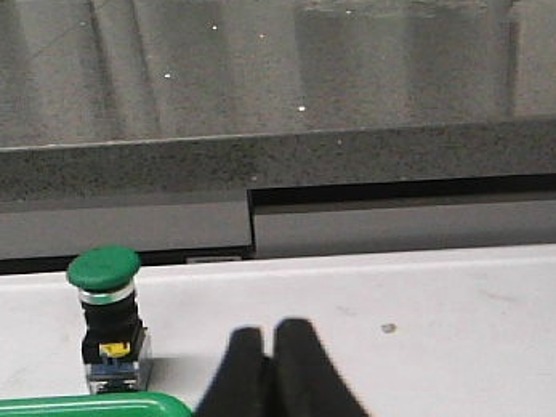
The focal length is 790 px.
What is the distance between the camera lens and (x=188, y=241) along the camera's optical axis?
56.7 cm

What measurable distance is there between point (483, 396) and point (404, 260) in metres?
0.147

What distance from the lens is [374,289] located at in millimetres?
521

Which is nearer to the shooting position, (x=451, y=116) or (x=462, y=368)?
(x=462, y=368)

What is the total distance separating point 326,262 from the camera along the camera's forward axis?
55.8 centimetres

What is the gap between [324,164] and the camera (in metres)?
0.526

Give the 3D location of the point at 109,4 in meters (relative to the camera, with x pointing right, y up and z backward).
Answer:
(-0.222, 0.270, -1.028)

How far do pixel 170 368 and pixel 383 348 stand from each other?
12.4 cm

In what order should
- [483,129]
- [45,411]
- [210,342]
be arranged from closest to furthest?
[45,411], [210,342], [483,129]

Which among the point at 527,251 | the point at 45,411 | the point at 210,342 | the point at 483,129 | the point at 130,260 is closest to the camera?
the point at 45,411

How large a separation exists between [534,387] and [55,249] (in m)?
0.336

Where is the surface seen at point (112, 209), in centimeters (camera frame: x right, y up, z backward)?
(-11.6, 0.0, -55.3)

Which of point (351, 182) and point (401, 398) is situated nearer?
point (401, 398)

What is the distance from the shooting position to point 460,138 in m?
0.516

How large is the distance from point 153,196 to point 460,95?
0.231 m

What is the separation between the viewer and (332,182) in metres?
0.529

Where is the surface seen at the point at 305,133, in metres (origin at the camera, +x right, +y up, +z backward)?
(0.018, 0.049, -0.518)

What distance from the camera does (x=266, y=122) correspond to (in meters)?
0.542

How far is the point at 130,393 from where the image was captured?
39.6 centimetres

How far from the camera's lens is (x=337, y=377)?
0.310ft

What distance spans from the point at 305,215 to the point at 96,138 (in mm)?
154

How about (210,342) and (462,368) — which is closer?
(462,368)

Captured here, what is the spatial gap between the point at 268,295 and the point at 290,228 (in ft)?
0.201
